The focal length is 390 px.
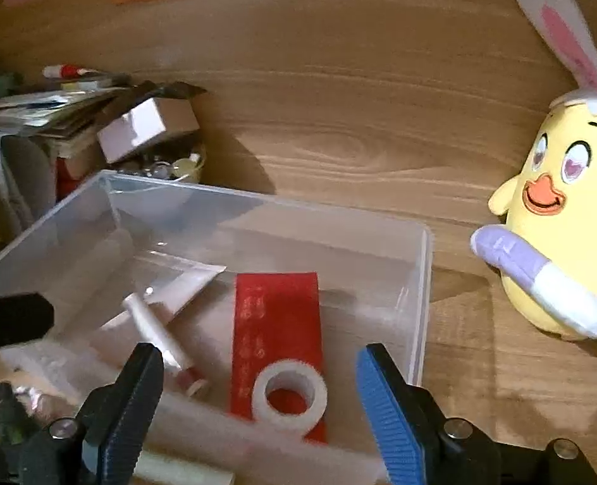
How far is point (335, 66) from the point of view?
1.048 ft

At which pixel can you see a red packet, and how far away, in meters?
(274, 323), 0.239 meters

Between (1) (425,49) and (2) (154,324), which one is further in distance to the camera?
(1) (425,49)

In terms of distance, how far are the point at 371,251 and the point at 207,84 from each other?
23.1 cm

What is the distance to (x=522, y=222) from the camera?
24.2 centimetres

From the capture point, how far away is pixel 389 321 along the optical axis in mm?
272

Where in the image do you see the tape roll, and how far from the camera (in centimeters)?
(288,396), 20.4 centimeters

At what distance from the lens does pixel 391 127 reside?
339 mm

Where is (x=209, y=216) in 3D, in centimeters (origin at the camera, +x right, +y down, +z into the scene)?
(-6.6, -1.9, 28.4)

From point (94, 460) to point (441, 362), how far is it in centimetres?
23.3

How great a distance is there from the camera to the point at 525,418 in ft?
0.669

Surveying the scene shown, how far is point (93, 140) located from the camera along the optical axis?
330 millimetres

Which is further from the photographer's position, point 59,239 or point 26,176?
point 26,176

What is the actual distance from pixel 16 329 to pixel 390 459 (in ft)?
0.419

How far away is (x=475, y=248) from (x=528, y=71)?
6.47 inches

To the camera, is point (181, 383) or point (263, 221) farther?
point (263, 221)

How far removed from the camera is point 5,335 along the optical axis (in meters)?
0.105

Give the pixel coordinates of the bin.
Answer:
(417, 291)

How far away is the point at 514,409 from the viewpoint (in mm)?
210

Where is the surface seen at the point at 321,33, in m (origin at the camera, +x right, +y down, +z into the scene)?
(0.024, -0.180, 0.304)
